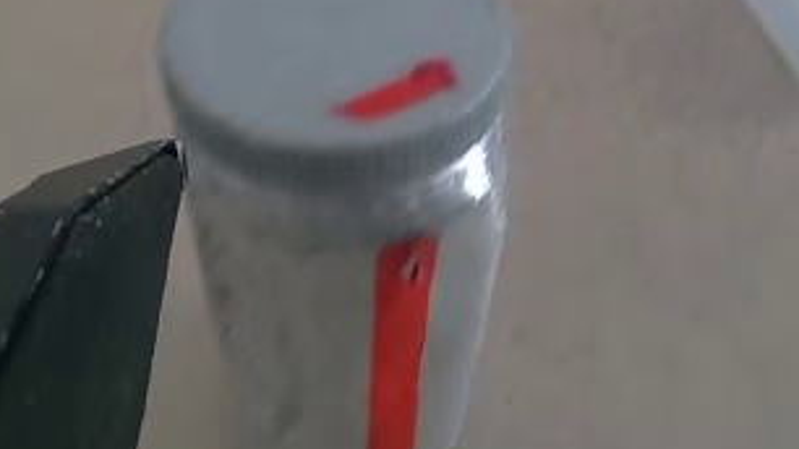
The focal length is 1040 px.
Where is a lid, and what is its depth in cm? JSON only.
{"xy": [338, 50], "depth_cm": 13.5}
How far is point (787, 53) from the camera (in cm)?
28.6
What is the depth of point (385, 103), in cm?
13.1
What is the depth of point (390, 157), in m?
0.131
